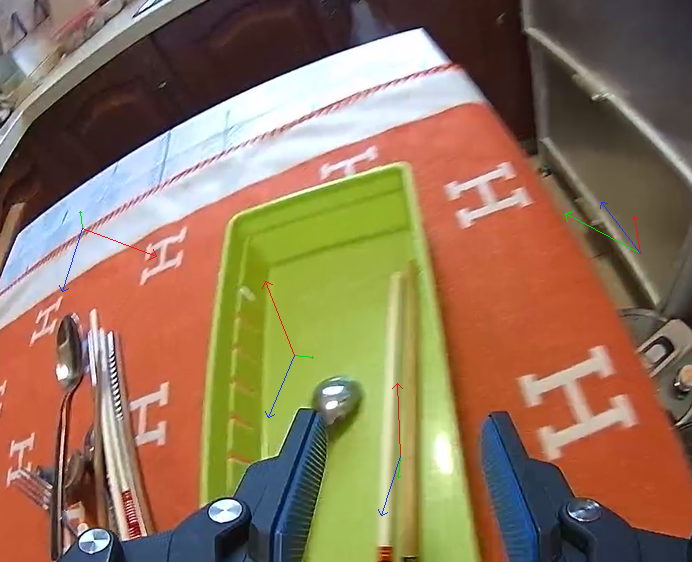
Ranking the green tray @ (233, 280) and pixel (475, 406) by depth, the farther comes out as the green tray @ (233, 280).
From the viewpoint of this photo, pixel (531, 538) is 65 mm away.
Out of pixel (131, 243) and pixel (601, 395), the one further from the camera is pixel (131, 243).
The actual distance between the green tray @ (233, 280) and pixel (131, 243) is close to 203 mm.
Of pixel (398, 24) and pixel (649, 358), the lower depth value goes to pixel (649, 358).
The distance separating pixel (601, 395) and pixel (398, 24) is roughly 870 mm.
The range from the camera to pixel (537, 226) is 251 mm.
